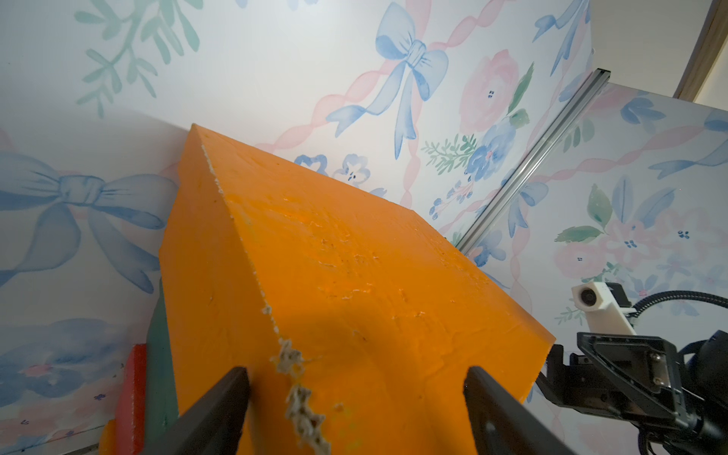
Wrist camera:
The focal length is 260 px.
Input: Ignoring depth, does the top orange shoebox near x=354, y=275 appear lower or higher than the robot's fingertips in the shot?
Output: higher
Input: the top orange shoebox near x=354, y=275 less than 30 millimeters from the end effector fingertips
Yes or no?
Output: no
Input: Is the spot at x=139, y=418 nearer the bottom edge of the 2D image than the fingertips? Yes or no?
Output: yes
